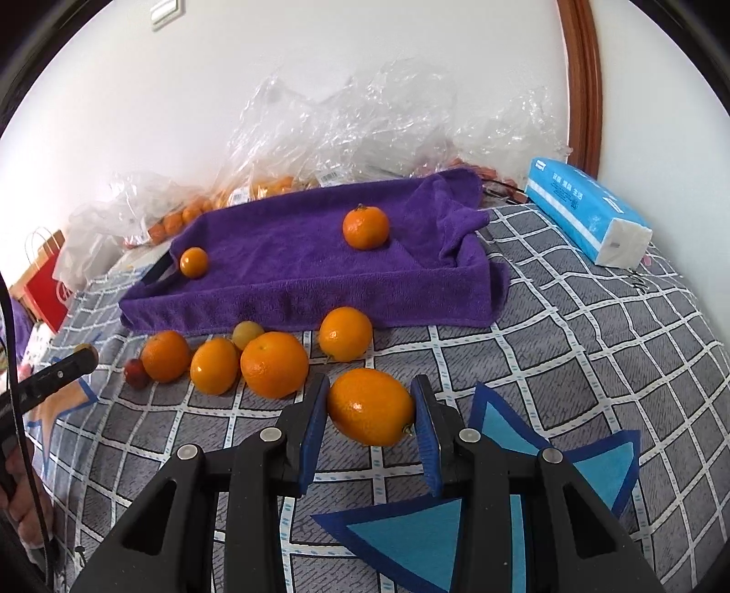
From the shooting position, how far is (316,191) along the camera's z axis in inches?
12.99

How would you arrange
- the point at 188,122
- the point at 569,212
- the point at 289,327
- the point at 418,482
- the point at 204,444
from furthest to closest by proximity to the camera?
1. the point at 188,122
2. the point at 569,212
3. the point at 289,327
4. the point at 204,444
5. the point at 418,482

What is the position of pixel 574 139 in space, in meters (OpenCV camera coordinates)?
(0.408, -0.344, 0.371)

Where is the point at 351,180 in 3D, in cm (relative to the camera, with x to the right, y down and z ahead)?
(-2.6, -17.3, 34.4)

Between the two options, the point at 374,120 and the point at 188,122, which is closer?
the point at 374,120

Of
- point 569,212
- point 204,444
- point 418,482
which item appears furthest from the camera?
point 569,212

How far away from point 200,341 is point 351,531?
177 millimetres

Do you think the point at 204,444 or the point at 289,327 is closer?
the point at 204,444

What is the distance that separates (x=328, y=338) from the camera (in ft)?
0.52

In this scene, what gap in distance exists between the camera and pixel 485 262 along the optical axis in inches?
6.67

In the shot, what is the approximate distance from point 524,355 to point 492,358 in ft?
0.07

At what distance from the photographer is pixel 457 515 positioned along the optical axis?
92 mm

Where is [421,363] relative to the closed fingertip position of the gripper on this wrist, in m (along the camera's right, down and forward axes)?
(0.029, -0.006, 0.032)

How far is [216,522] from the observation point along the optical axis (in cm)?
9.3

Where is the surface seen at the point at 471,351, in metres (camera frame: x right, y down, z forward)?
(0.063, 0.025, 0.165)

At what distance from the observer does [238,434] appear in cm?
13.6

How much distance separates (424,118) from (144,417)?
0.41 metres

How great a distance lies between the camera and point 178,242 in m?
0.28

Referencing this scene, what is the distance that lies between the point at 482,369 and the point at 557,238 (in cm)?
17.4

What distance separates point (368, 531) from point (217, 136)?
0.60 meters

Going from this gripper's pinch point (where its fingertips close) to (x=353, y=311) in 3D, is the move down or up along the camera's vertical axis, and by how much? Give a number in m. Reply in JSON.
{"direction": "up", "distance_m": 0.036}

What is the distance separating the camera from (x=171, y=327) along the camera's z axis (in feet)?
0.65

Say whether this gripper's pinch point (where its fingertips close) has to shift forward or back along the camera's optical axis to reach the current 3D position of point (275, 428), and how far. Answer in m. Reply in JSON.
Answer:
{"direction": "back", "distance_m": 0.054}

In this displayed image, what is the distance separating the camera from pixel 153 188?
319 millimetres

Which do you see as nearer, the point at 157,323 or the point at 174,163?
the point at 157,323

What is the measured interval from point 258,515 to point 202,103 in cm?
61.4

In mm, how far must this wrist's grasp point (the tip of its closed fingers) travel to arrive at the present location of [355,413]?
34
